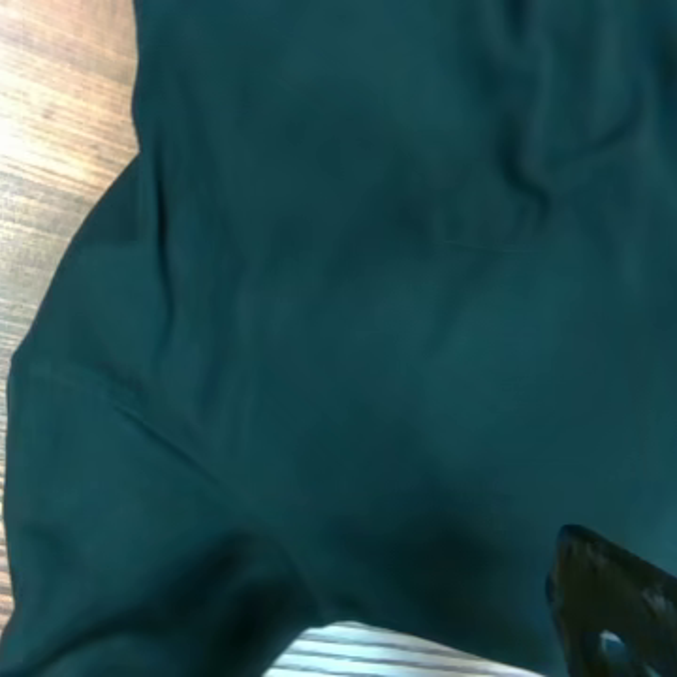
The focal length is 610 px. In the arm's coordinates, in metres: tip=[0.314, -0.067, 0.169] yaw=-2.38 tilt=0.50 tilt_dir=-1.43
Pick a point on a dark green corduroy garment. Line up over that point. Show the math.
Dark green corduroy garment: pixel (454, 313)
Spot straight below the gripper: (137, 392)
Error right in the picture: about 0.161 m
Error up in the picture: about 0.036 m
Picture right, in the arm's axes = (cos(yaw), sin(yaw)) = (cos(-2.38), sin(-2.38)) = (-0.724, -0.690)
Picture up, in the arm's axes = (-sin(yaw), cos(yaw)) = (0.690, -0.724)
Move = error right * picture right + error up * picture up = 0.161 * (-0.724, -0.690) + 0.036 * (0.690, -0.724) = (-0.092, -0.137) m
Target = tip + move = (0.314, -0.067) + (-0.092, -0.137) = (0.222, -0.204) m
Length of the move = sqrt((-0.092)^2 + (-0.137)^2) = 0.165 m
Lined up before moving (within 0.02 m)? 0.165 >= 0.02, so no
